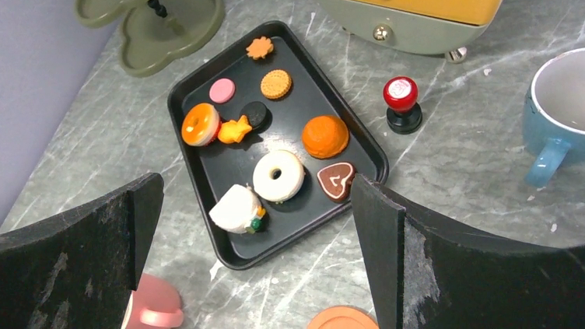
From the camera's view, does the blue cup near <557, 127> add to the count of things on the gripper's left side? No
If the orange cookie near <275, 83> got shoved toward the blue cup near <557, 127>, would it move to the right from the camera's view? Yes
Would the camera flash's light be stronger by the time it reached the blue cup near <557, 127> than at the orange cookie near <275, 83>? Yes
